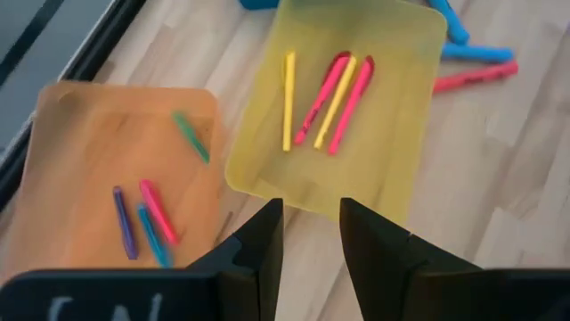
Range to the orange bin near x=106, y=169 in cm? Digits only. -> 35.2
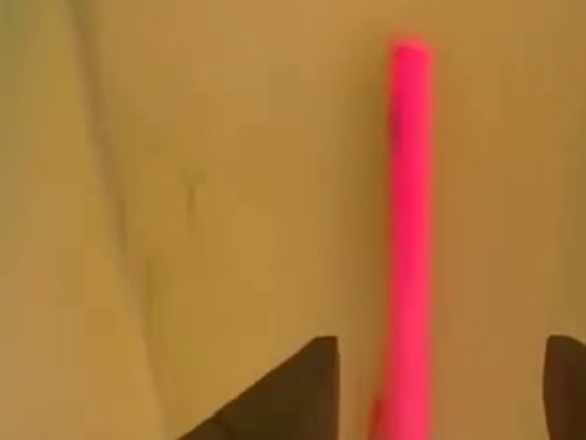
Range to the spot at x=558, y=195 in cm? Digits only. -> 15.0
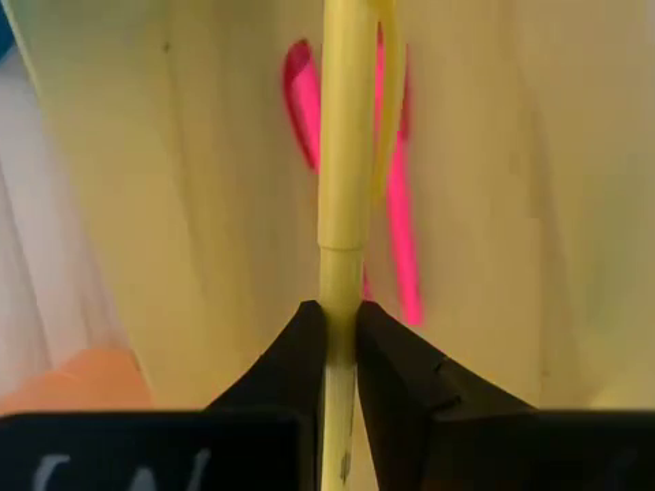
Range to the yellow marker near x=339, y=177 in cm? Digits only. -> 9.5
